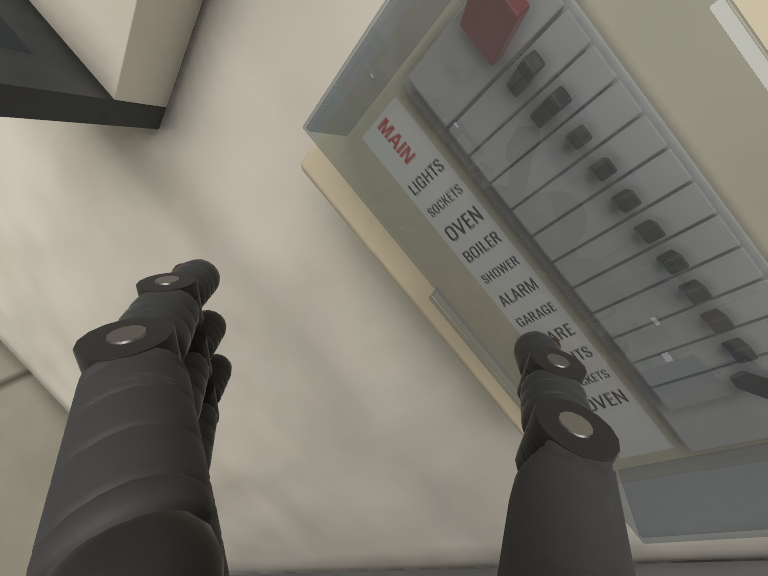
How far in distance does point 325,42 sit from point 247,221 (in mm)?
196

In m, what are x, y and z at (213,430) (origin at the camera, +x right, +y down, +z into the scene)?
(-0.061, 0.051, 0.106)

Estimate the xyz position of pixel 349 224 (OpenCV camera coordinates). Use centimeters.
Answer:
(-2.5, -4.5, 21.0)

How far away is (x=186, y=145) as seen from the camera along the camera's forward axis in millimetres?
337

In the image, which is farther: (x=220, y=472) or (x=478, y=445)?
(x=220, y=472)

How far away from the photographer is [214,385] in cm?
12.2

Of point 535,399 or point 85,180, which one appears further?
point 85,180

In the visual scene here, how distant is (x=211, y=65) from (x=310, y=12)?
0.120 m

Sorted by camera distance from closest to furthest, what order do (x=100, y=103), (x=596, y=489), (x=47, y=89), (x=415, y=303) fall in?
1. (x=596, y=489)
2. (x=415, y=303)
3. (x=47, y=89)
4. (x=100, y=103)

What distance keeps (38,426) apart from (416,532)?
3.617ft

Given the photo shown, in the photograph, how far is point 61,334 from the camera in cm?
68.5

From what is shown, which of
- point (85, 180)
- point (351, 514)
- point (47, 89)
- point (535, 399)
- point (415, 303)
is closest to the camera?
point (535, 399)

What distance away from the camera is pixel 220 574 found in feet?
0.119

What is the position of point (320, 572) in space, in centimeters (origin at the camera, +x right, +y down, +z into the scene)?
(-13.8, 61.7, 64.1)

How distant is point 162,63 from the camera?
283mm

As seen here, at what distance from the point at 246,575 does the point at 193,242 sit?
3.184ft

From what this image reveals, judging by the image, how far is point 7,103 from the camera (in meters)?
0.230

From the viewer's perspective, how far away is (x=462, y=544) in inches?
16.56

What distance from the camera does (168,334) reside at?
0.068m

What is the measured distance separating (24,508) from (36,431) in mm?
187

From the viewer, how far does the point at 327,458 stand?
18.38 inches

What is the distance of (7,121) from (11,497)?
36.19 inches
